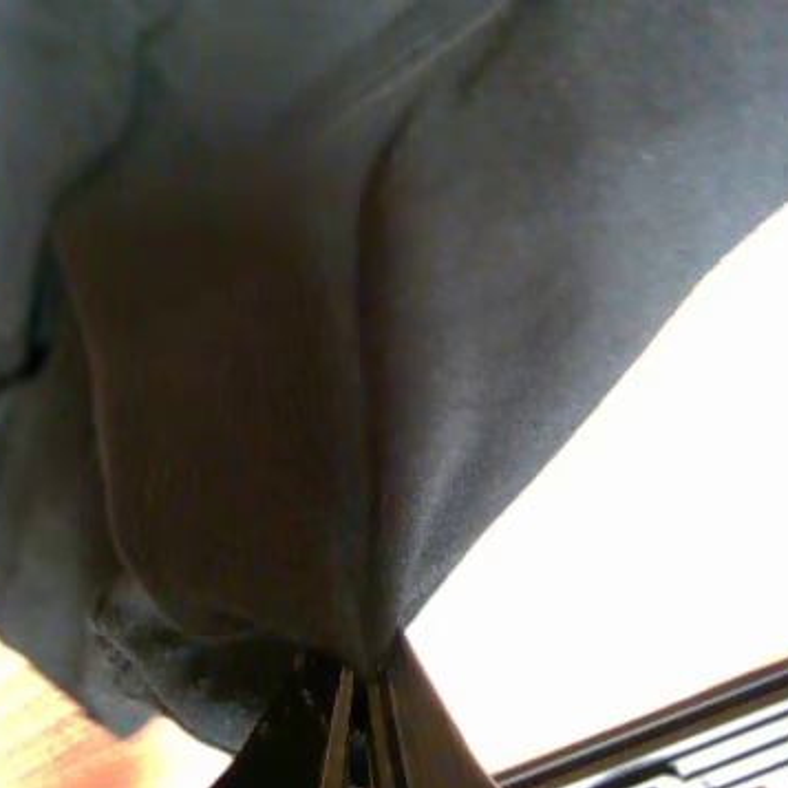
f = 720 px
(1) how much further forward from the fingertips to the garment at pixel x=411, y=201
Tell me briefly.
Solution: The garment: 5.1 inches.
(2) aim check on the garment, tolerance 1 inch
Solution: no
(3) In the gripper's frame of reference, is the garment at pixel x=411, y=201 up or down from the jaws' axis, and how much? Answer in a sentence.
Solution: Shift 1.3 inches up.
